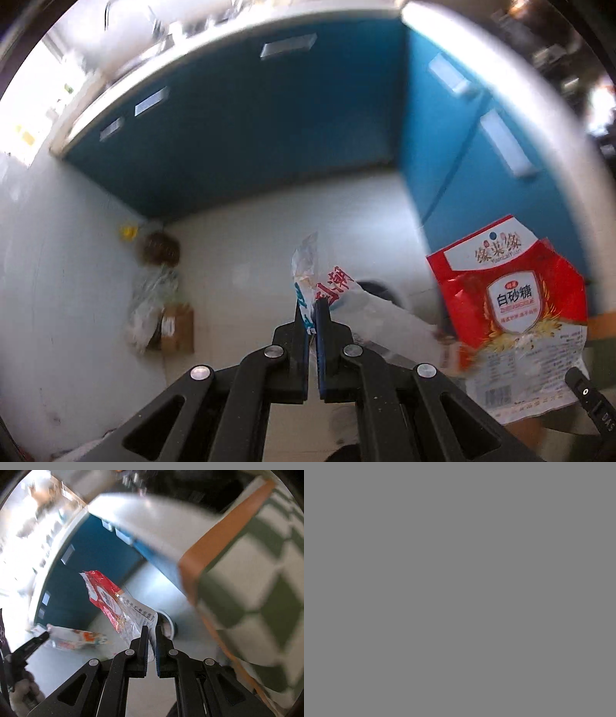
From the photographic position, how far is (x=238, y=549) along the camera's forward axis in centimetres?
8.7

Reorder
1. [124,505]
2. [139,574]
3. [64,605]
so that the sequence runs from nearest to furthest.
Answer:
[124,505], [64,605], [139,574]

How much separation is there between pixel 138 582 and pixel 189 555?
1017mm

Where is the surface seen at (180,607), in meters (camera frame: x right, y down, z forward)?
(0.221, 0.065, 0.882)

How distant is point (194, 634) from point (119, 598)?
0.76m

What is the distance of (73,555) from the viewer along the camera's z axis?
0.61 metres

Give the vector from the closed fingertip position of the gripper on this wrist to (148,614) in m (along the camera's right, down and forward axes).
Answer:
(-0.005, -0.016, 0.019)

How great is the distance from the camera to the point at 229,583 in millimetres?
88

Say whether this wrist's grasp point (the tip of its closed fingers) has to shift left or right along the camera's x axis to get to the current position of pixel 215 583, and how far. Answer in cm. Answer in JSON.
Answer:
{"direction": "right", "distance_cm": 5.8}

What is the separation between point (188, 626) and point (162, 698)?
697 mm

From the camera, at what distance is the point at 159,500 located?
15.8cm

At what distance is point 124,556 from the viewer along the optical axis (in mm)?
917

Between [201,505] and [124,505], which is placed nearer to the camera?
[201,505]

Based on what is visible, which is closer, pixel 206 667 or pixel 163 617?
pixel 206 667

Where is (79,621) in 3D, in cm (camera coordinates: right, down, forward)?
(-80.4, 25.8, 110.1)

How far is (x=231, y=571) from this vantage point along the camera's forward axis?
8.8 centimetres

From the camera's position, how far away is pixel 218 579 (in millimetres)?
94

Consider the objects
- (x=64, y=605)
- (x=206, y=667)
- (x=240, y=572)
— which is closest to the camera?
(x=206, y=667)

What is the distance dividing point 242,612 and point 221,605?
0.085 ft

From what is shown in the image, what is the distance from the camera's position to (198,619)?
80.2cm

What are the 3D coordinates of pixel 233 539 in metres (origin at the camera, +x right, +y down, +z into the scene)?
(0.087, -0.064, 0.090)

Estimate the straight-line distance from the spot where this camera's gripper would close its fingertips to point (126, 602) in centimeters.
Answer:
6.1

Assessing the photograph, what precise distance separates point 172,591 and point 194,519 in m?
0.83

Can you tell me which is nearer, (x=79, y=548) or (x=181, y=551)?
(x=181, y=551)

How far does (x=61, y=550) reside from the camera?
0.53m

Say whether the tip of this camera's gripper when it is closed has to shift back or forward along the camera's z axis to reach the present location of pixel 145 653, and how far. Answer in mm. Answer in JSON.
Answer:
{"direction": "back", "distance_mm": 49}

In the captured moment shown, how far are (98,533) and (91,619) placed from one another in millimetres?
972
